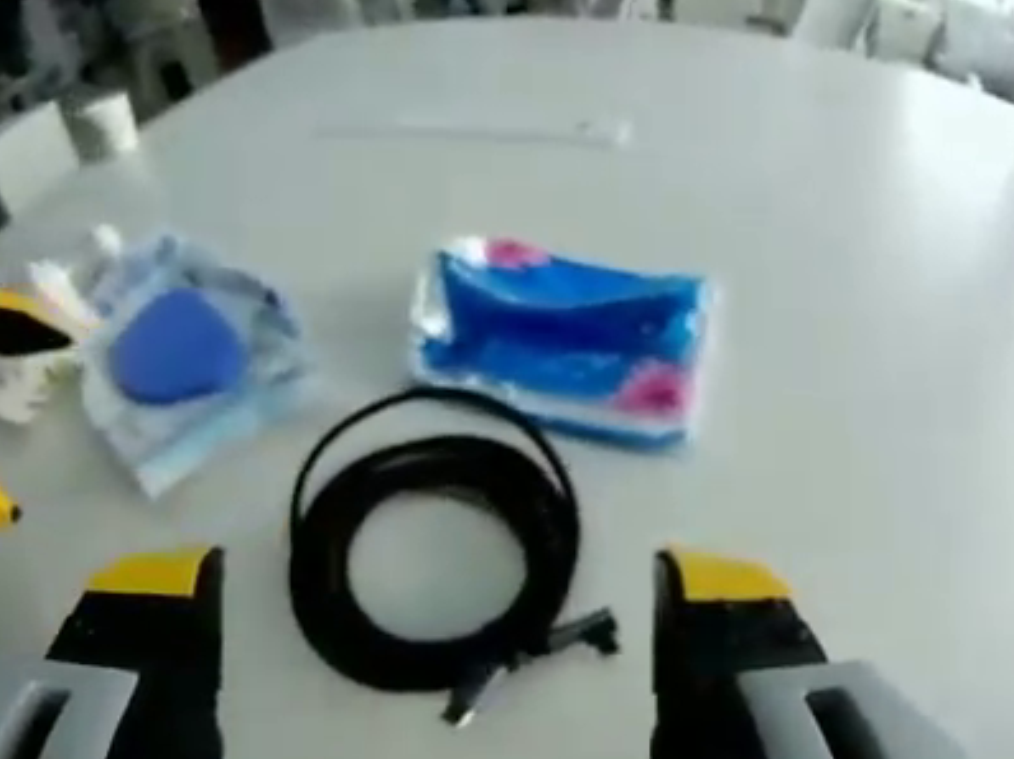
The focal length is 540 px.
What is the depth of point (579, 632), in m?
0.143
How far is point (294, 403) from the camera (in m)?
0.238
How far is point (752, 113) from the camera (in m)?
0.456
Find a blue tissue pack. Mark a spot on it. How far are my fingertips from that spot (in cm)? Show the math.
Where the fingertips would meet: at (475, 538), depth ≈ 12.8 cm
Blue tissue pack: at (589, 347), depth ≈ 24.0 cm
Forward = object depth − fingertip depth = 24.0 − 12.8 = 11.2 cm
Right of the fingertips ≈ 6.2 cm
Down from the fingertips ≈ -4.2 cm
Distance = √(forward² + right² + down²) = √(11.2² + 6.2² + (-4.2)²) = 13.5 cm
